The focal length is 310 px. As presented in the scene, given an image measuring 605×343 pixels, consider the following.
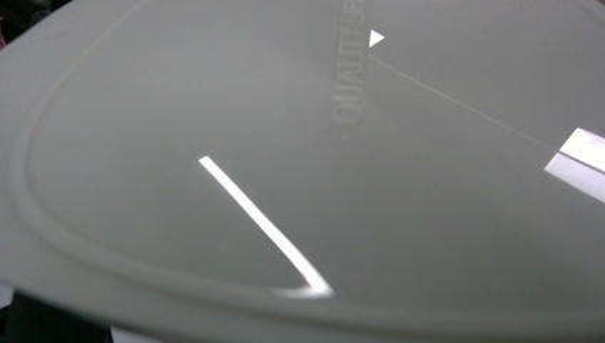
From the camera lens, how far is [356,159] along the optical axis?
0.715ft

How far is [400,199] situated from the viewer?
19.7 centimetres

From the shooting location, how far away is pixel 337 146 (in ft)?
0.742

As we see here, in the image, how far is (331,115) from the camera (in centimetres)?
24.5
